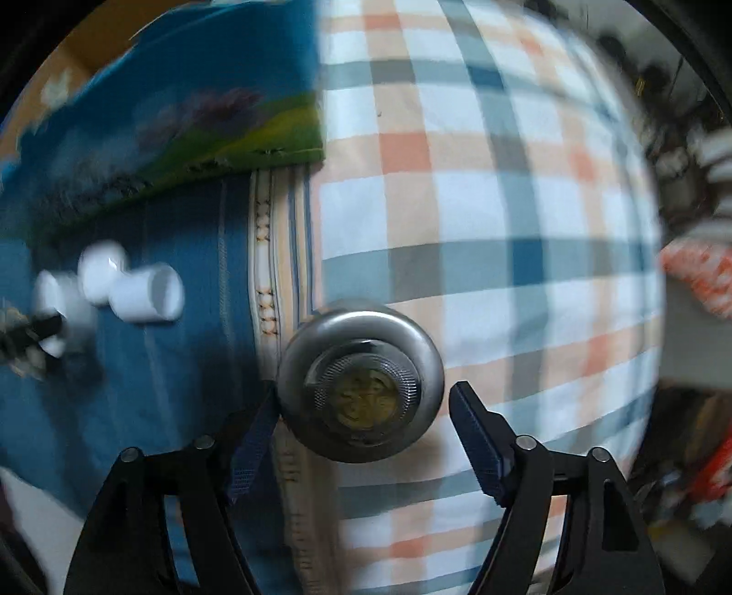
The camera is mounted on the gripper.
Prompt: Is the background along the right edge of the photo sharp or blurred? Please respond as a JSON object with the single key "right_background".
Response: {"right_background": "blurred"}

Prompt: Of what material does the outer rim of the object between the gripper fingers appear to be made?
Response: Shiny metal

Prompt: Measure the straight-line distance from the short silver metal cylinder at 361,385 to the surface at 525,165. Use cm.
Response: Approx. 17.6 centimetres

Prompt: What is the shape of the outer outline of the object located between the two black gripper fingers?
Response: The object has a round outline.

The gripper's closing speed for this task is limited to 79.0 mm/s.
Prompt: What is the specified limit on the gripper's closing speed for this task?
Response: The gripper's closing speed is limited to 79.0 mm/s.

